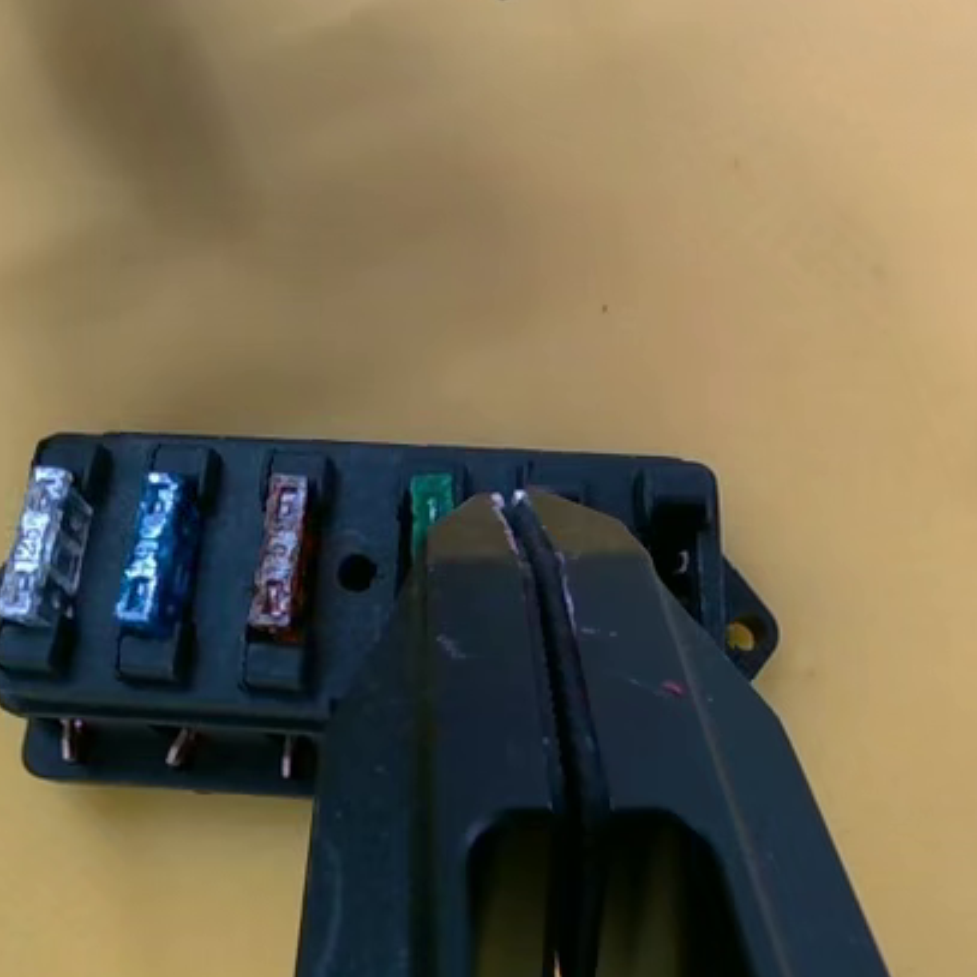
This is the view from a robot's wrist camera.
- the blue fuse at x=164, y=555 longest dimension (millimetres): 20
